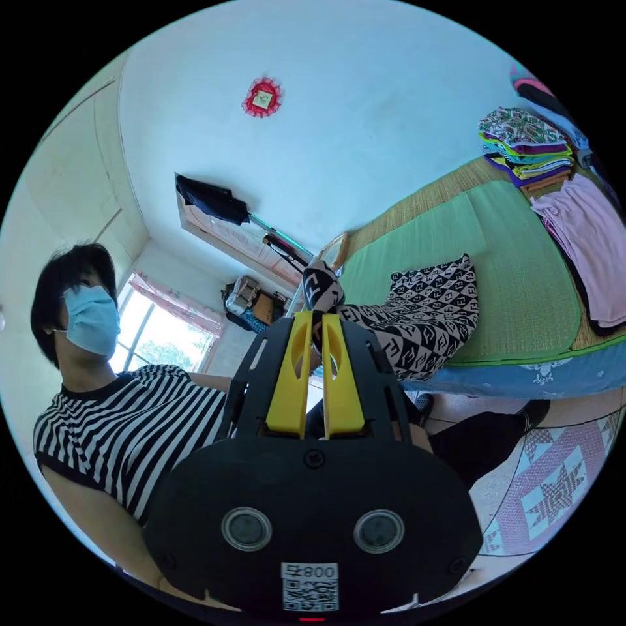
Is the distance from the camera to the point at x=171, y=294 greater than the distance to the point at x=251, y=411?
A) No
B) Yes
B)

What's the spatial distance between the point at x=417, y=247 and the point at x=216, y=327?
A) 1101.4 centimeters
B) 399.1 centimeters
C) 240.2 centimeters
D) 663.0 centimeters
B)

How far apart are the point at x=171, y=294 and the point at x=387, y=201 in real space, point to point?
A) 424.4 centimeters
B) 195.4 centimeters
A)

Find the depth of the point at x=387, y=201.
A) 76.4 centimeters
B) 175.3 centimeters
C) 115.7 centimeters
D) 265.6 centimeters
C)

